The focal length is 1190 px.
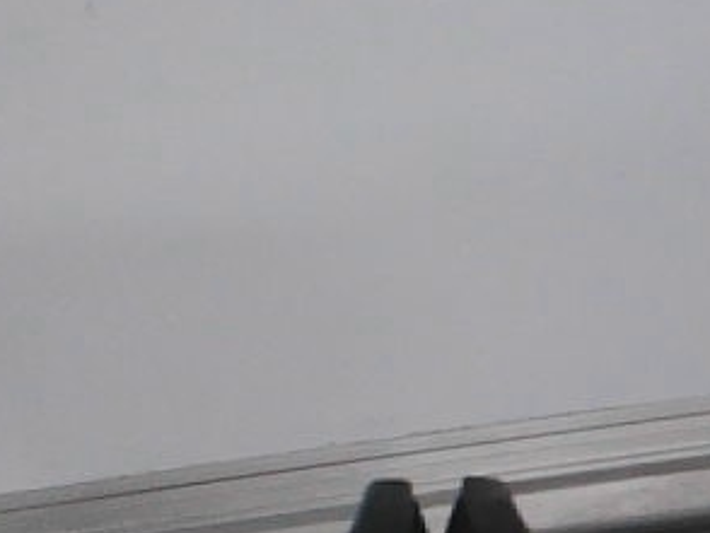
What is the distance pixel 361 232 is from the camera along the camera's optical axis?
19.9 cm

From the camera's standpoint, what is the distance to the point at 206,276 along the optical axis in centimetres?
19.7

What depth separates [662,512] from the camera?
0.17 meters

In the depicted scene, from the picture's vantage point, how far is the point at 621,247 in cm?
19.8

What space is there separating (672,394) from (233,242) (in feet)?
0.25

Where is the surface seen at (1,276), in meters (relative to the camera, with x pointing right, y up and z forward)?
(-0.057, -0.001, 0.197)

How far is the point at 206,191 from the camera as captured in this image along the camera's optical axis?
0.20 meters

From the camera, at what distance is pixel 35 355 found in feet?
0.63

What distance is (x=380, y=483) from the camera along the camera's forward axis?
0.355 feet

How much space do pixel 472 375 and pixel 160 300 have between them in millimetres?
52

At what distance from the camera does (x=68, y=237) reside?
19.8 cm

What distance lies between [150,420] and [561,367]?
6.6cm

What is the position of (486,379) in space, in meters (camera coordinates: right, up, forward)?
(0.021, -0.018, 0.191)

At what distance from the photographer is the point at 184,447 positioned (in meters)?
0.19

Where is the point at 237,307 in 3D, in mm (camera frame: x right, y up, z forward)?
(-19, -7, 195)
